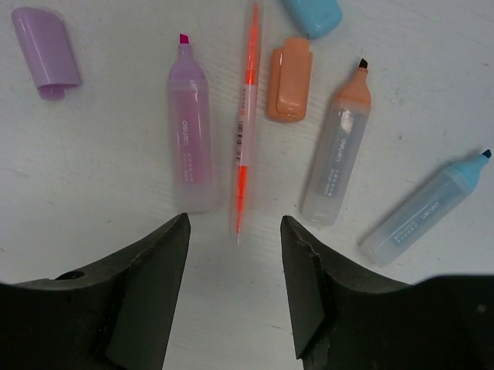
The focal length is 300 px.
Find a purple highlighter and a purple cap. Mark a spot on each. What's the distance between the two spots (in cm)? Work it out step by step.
Purple highlighter: pixel (187, 84), depth ≈ 17.2 cm
Purple cap: pixel (40, 30), depth ≈ 15.7 cm
Difference across the image ≈ 7.8 cm
Depth difference = 17.2 − 15.7 = 1.5 cm
Distance = √(difference across the image² + depth difference²) = √(7.8² + 1.5²) = 7.9 cm
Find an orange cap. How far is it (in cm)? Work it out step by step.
Pixel: (290, 61)
Edges: (284, 122), (294, 37)
Size in the image = √((294 − 284)² + (122 − 37)²) = 86 px
True size ≈ 4.6 cm
Depth = focal length × true size / size in the image = 300 × 4.6 / 86 = 16.0 cm
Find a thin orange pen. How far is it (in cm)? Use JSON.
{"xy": [245, 135], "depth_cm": 18.4}
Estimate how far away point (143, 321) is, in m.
0.086
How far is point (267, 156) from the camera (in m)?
0.194
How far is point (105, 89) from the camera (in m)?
0.181
